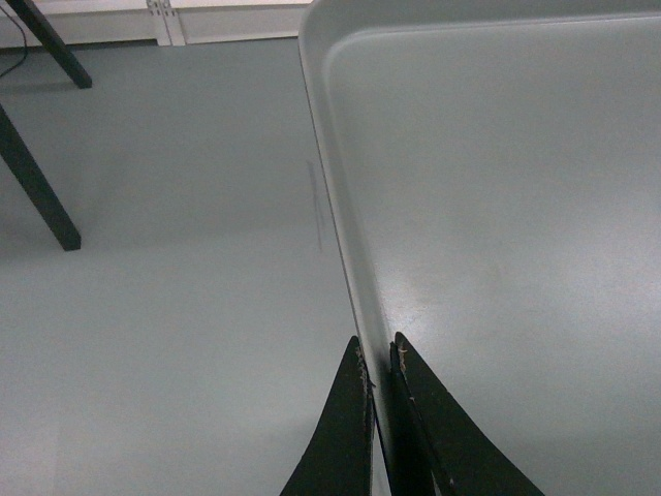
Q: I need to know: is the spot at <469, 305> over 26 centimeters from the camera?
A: No
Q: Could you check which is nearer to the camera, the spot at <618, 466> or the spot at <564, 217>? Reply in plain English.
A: It looks like the spot at <618, 466> is nearer.
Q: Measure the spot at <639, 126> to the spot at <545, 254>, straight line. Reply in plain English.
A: About 7.2 centimeters apart.
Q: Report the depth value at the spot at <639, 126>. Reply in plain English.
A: About 14.5 centimeters from the camera.
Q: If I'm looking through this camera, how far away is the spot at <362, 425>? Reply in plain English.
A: It's 7.0 centimeters away.
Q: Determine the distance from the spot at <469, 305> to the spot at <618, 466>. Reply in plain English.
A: Roughly 5.3 centimeters.
